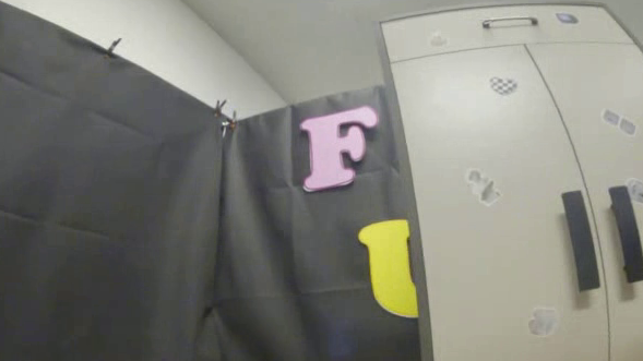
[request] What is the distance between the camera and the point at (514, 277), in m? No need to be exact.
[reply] about 0.40 metres
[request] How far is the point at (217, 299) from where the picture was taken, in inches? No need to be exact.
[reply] about 44 inches
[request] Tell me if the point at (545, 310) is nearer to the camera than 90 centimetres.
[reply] yep
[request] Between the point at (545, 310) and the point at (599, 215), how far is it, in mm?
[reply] about 171 millimetres
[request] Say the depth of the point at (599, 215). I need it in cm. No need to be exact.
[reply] about 37 centimetres
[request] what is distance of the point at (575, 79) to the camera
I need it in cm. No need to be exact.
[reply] about 45 centimetres
